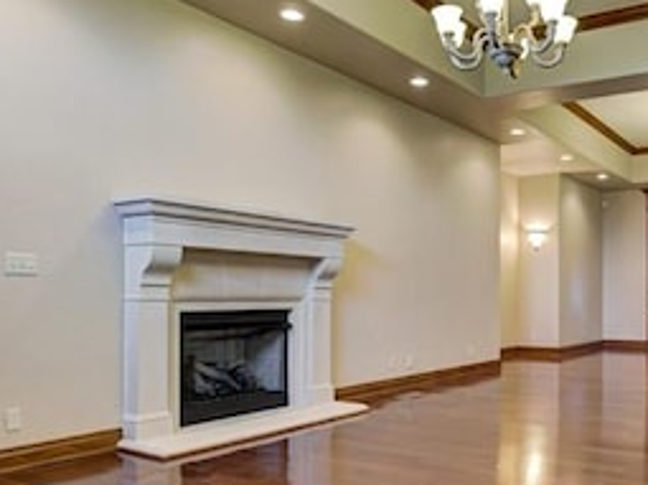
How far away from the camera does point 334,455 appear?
13.3 ft

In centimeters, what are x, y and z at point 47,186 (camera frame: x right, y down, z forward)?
(-152, -30, 435)

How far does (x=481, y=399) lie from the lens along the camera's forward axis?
5.84m

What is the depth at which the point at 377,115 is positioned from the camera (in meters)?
6.57

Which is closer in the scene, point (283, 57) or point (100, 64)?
point (100, 64)

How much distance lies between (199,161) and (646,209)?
28.0ft

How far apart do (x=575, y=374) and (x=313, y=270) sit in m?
3.82

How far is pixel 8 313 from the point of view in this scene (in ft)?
13.6

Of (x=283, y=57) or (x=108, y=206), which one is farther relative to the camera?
(x=283, y=57)

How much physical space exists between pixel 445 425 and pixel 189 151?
2695 mm

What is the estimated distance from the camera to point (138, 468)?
13.2ft

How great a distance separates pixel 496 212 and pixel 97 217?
506 centimetres

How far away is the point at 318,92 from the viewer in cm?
602

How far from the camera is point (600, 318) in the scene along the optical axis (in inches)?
427

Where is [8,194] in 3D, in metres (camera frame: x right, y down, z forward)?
(-1.65, -0.24, 4.21)

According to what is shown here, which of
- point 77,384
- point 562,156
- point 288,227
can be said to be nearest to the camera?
point 77,384

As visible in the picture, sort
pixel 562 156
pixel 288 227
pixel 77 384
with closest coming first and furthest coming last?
pixel 77 384 < pixel 288 227 < pixel 562 156

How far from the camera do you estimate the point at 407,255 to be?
685cm

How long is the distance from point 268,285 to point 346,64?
2.07 metres

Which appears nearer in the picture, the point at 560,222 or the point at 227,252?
the point at 227,252

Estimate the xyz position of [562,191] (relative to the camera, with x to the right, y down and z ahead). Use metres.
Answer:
(3.75, -0.79, 9.78)

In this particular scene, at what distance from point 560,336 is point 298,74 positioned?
238 inches

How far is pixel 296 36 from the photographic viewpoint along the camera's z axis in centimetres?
548
